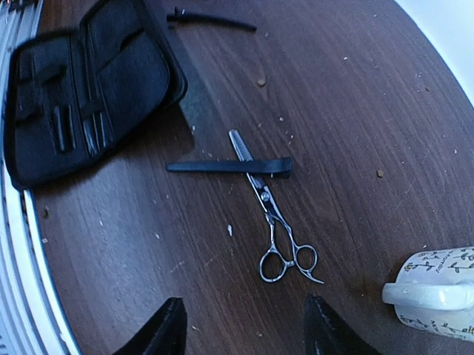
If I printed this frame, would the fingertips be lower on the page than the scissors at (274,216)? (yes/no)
yes
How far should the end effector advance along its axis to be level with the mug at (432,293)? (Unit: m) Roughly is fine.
0.02 m
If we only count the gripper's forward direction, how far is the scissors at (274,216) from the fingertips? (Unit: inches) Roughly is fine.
5 in
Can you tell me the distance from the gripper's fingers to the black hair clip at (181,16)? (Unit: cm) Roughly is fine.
33 cm
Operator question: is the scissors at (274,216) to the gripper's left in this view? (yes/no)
no
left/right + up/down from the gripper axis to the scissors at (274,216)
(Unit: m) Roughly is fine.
0.03 m right; 0.04 m down
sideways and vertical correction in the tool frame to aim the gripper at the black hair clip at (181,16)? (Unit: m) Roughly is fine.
0.08 m left; 0.17 m up
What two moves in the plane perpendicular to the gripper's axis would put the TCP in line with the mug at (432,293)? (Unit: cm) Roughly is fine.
13 cm right; 4 cm down
